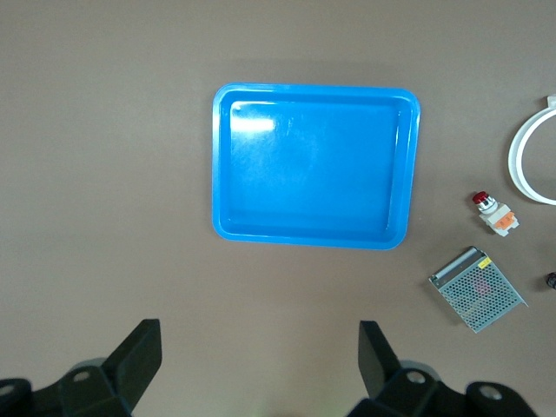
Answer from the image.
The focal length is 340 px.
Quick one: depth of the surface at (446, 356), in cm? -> 64.1 cm or so.
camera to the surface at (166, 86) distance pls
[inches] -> Its depth is about 22.6 in.
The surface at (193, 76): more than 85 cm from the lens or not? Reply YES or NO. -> NO
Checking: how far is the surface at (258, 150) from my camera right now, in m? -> I'd estimate 0.586 m.
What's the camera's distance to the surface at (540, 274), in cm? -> It's roughly 59.9 cm from the lens.
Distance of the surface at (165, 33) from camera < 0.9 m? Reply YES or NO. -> YES
